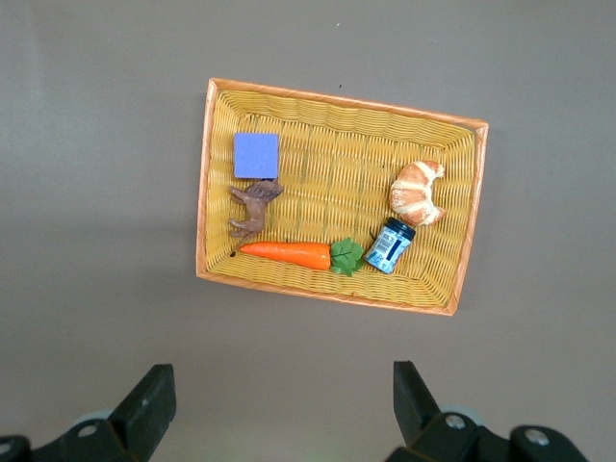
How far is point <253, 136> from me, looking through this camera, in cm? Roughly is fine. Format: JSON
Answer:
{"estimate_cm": 51}
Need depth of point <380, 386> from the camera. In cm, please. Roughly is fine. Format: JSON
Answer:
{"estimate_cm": 64}
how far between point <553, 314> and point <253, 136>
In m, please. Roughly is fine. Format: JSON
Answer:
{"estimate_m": 0.57}
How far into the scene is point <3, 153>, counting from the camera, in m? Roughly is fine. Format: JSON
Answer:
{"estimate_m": 0.58}
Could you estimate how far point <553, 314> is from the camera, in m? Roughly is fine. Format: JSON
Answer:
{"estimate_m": 0.62}
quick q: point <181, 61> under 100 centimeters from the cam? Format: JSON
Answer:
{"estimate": true}
